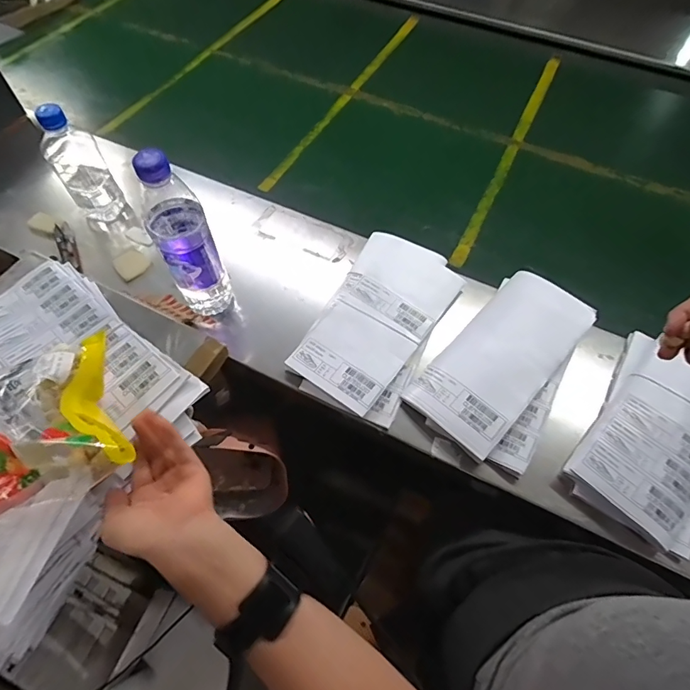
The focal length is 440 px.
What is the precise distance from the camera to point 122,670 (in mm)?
719

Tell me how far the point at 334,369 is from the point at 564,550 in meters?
0.309

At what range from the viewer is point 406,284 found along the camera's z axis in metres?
0.630

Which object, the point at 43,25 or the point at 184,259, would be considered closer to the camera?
the point at 184,259

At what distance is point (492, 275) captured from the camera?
2.122ft

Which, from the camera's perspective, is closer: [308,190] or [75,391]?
[75,391]

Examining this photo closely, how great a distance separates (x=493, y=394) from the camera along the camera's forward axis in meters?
0.512

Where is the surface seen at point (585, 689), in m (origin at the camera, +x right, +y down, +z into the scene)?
(0.106, 0.152, 0.192)

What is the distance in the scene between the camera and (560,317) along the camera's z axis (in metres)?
0.567

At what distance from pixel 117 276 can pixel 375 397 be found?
410 mm

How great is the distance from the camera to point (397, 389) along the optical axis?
532mm

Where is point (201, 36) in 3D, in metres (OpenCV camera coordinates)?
(-0.465, -1.001, 1.412)

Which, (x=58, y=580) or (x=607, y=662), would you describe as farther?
(x=58, y=580)

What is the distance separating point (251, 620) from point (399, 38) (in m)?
1.228

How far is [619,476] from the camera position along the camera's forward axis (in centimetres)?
46.6

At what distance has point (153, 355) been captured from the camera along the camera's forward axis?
0.487 metres

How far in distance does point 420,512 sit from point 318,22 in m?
1.222

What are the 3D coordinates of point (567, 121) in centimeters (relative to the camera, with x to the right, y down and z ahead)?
(64.8, -65.0, 126.8)

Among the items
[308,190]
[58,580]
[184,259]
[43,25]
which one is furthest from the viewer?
[43,25]

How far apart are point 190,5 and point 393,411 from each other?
1.494 m

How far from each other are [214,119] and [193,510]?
2.890 feet

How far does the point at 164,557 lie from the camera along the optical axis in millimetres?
322

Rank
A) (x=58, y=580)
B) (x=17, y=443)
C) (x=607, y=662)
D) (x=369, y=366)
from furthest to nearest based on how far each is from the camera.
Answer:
(x=369, y=366) > (x=58, y=580) > (x=17, y=443) > (x=607, y=662)
